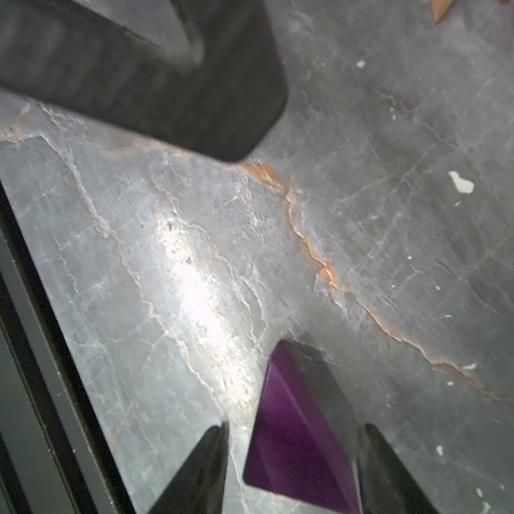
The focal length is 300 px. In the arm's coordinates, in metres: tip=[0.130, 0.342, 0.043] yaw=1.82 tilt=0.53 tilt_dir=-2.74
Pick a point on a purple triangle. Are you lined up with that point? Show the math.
Purple triangle: pixel (296, 457)
Where the gripper would land: (294, 431)
Error right in the picture ≈ 0.001 m
Error up in the picture ≈ -0.008 m
Picture right, in the arm's axes = (cos(yaw), sin(yaw)) = (cos(1.82), sin(1.82)) = (-0.247, 0.969)
Picture up, in the arm's axes = (-sin(yaw), cos(yaw)) = (-0.969, -0.247)
Move = error right × picture right + error up × picture up = 0.001 × (-0.247, 0.969) + (-0.008) × (-0.969, -0.247) = (0.008, 0.003) m
Goal = tip + move = (0.130, 0.342) + (0.008, 0.003) = (0.138, 0.345) m
Distance to move = √(0.008² + 0.003²) = 0.009 m
Lined up (within 0.02 m)? 0.009 < 0.02, so yes
